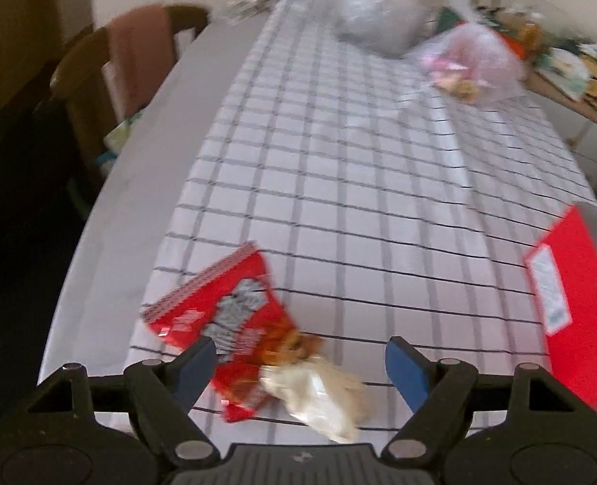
d(the red snack bag seen at (218, 312), the pale crinkled packet seen at (319, 393)):
9 cm.
pixel (82, 27) z distance from camera:
210 cm.
the pale crinkled packet seen at (319, 393) depth:
22 cm.
farther target (the checked tablecloth seen at (354, 166), the red box seen at (582, 315)):
The checked tablecloth.
estimated 3D distance, the red box seen at (582, 315) to pixel (82, 27):
321 cm.
